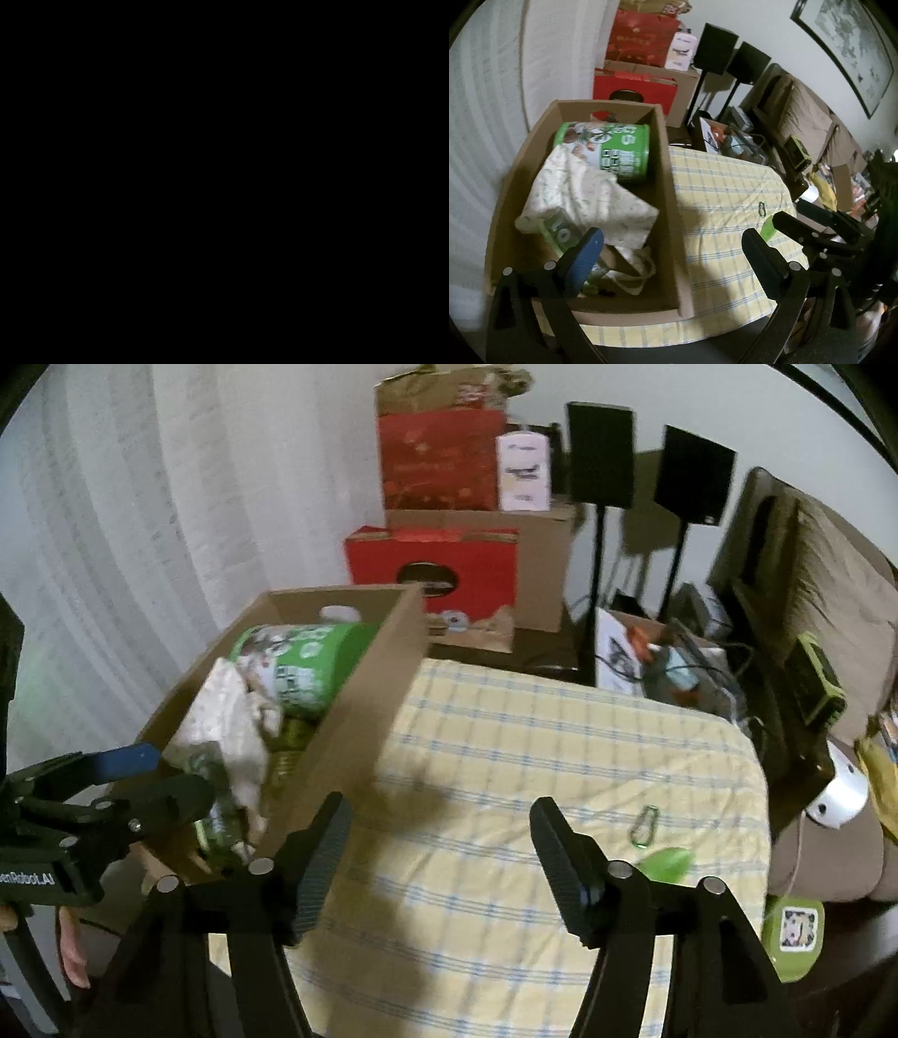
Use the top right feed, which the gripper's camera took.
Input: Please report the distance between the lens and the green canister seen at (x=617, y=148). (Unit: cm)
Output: 23.0 cm
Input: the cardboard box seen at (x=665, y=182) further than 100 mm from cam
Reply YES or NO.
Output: YES
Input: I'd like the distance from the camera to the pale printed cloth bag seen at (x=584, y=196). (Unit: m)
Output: 0.188 m
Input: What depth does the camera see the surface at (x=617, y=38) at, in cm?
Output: 42.0 cm
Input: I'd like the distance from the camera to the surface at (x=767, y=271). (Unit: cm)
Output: 7.0 cm
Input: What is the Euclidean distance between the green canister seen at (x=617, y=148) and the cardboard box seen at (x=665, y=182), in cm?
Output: 8.2 cm
